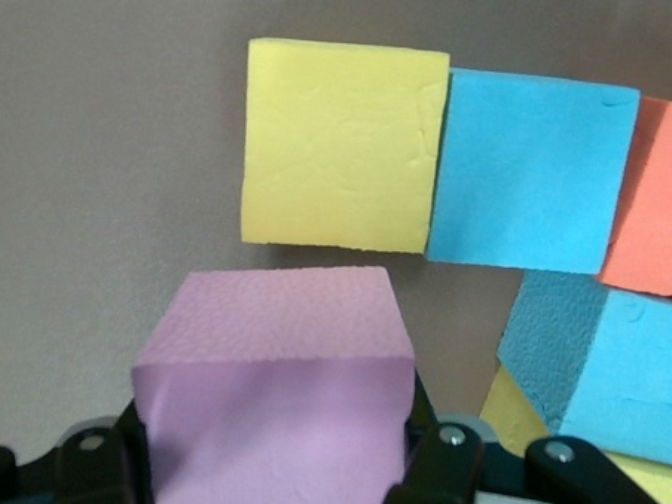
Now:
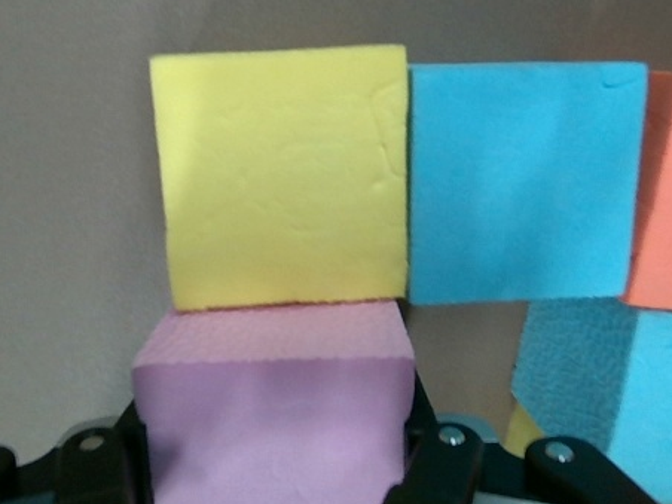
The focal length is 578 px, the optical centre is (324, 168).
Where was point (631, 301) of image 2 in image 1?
[604, 279]
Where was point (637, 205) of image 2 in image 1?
[618, 204]
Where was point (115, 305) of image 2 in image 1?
[174, 240]
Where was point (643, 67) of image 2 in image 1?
[636, 93]
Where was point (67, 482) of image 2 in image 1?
on the gripper
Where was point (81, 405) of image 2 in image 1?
[134, 321]
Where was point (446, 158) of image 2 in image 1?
[470, 147]
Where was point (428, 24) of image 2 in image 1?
[466, 35]
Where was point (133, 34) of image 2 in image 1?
[219, 15]
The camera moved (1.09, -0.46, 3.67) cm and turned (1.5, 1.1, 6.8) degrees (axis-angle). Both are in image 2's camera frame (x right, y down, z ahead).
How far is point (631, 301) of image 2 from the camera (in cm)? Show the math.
Match in image 1: (604, 279)
Lens distortion: small
With the camera's turn undone = (604, 279) rotated by (-1.5, -1.1, -6.8) degrees = (604, 260)
Disparity in y = 260 − 301 = -41 px
Pixels from centre = 260 − 168 = 92 px
Depth = (focal length × move down − pixels from centre × move ahead) / disparity = (578 × (-0.46) − 92 × 3.67) / (-41) = (-265.88 − 337.64) / (-41) = -603.52 / (-41) = 14.7 cm
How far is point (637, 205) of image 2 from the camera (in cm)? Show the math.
Match in image 1: (618, 204)
Lens distortion: small
With the camera's turn undone = (618, 204) rotated by (-1.5, -1.1, -6.8) degrees = (608, 185)
Disparity in x = 608 − 637 = -29 px
Pixels from centre = 608 − 324 = 284 px
Depth = (focal length × move right − pixels from centre × move ahead) / disparity = (578 × 1.09 − 284 × 3.67) / (-29) = (630.02 − 1042.28) / (-29) = -412.26 / (-29) = 14.2 cm
